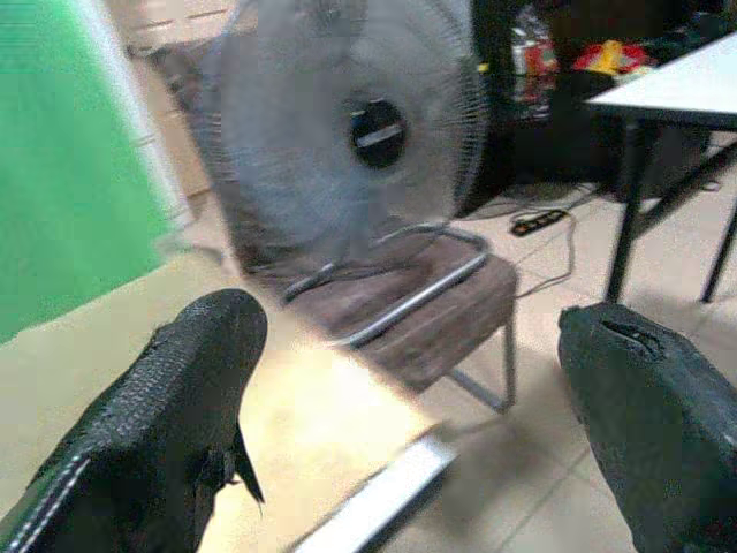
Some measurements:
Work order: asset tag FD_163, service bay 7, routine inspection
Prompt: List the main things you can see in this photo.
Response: Fan, chair, power strip, tables, tiled floor, gripper fingers

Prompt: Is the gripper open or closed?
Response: Open

Prompt: What margin of depth does the spot at pixel (x=498, y=414) have over the spot at pixel (x=485, y=281), in millimeters? Digits only.
Response: 181

Prompt: Estimate the camera's range to the spot at pixel (x=592, y=308). Answer in millimeters. Digits only.
Response: 97

Prompt: how far away is the standing fan at (x=351, y=128) from the camera in this shot
Answer in millimeters. Digits only.
Response: 631

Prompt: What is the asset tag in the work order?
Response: FD_163

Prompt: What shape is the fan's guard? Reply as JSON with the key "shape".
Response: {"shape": "round"}

Prompt: Is the spot at pixel (x=225, y=320) or the spot at pixel (x=382, y=461) the nearer one?
Response: spot at pixel (x=225, y=320)

